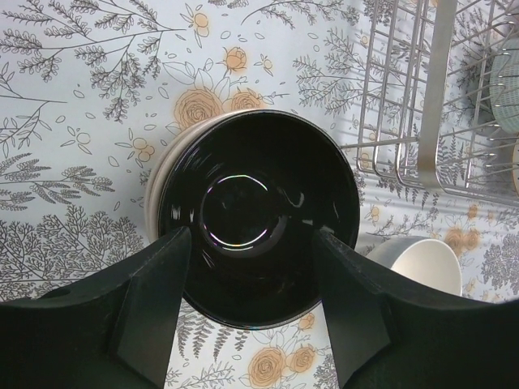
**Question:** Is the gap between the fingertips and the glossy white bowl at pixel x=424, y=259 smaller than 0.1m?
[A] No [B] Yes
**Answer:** [A] No

